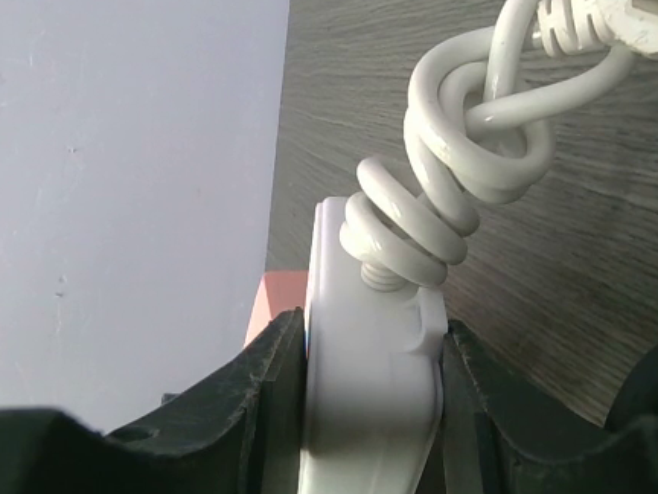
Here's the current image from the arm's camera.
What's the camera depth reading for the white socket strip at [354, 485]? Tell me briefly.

In this image, the depth of the white socket strip at [354, 485] is roughly 13.5cm.

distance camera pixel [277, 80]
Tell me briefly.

From where the picture was taken, pixel [277, 80] is about 55.7cm away.

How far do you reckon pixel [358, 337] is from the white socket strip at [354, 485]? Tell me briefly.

The distance from pixel [358, 337] to the white socket strip at [354, 485] is 3.6cm.

